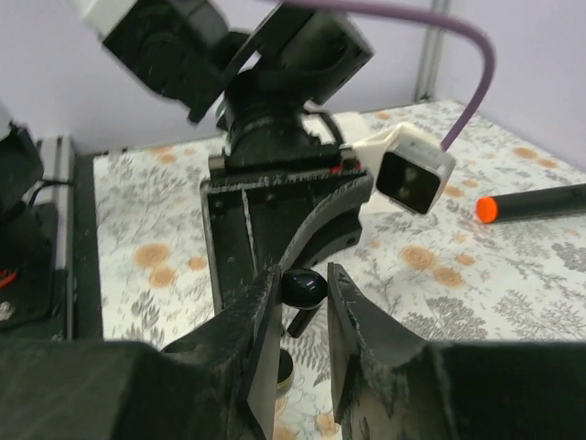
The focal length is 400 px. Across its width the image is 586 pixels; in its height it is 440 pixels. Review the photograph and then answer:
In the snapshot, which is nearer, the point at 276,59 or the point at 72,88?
the point at 276,59

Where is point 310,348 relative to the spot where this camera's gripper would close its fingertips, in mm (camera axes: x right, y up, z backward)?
(12, -97, -209)

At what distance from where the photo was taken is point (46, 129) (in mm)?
667

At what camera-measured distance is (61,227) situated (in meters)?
0.487

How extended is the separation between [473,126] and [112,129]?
65.7 cm

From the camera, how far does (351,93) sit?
845 millimetres

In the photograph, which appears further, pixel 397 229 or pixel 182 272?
pixel 397 229

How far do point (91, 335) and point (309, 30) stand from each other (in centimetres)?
32.9

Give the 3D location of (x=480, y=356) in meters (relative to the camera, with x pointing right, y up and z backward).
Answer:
(0.015, -0.011, -0.032)

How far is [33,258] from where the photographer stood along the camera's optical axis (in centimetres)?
42.2

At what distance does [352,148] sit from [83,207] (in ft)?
1.391

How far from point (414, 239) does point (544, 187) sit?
0.254 meters

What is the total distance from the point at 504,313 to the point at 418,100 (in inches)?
24.98

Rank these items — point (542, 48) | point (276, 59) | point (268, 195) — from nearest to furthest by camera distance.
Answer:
point (268, 195) < point (276, 59) < point (542, 48)

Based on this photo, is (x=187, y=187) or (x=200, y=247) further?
(x=187, y=187)

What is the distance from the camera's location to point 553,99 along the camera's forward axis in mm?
631

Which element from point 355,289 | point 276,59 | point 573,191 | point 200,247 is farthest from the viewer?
point 573,191

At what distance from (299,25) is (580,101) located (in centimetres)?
55.3

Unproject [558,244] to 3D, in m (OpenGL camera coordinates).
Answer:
(0.326, -0.030, -0.471)

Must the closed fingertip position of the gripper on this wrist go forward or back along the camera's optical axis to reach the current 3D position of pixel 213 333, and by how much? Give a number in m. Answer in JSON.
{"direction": "back", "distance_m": 0.066}

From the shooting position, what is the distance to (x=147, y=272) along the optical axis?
1.414 ft

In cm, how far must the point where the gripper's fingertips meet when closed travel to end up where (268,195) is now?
8.7

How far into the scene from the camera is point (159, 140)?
0.743 meters

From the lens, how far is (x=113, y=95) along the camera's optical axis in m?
0.672

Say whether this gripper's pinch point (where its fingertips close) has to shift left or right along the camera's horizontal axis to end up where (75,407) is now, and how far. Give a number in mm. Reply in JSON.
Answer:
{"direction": "left", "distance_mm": 21}

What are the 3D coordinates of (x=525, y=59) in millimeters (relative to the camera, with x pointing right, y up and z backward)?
(396, 274, -659)

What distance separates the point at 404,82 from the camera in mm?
875
